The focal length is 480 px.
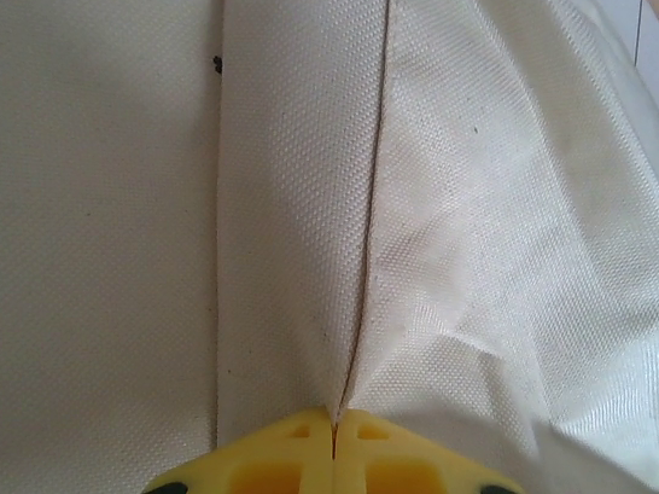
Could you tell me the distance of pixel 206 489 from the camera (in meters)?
0.063

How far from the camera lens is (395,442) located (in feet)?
0.248

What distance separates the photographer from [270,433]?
0.079m

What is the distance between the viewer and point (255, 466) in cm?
7.1

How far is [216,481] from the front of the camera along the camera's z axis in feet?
0.213

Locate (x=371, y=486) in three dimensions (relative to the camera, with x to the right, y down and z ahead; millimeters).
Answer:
(6, 36, 70)

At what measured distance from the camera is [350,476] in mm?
66

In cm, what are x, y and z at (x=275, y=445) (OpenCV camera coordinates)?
(-0.9, 3.1, 7.5)

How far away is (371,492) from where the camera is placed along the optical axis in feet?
0.230

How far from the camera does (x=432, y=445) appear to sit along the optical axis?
7.5 cm

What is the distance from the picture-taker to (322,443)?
0.075 meters

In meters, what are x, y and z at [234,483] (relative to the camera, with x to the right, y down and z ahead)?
(-0.014, 0.035, 0.069)
